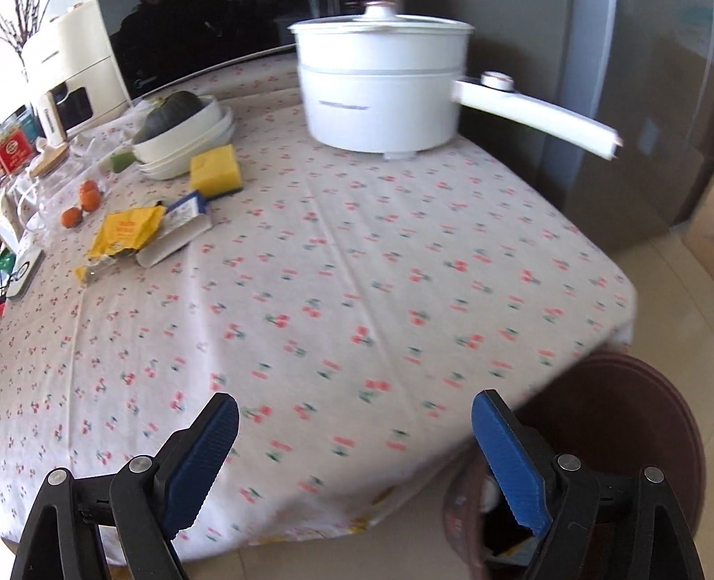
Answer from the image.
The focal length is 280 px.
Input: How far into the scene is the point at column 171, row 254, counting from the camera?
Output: It's 324 mm away.
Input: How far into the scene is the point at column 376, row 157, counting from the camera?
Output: It's 395 mm away.
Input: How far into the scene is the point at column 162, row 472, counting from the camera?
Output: It's 60 mm away.
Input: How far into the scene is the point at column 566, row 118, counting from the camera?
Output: It's 270 mm away.
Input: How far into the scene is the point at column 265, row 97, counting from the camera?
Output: It's 503 mm away.
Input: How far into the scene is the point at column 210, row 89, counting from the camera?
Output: It's 440 mm away.
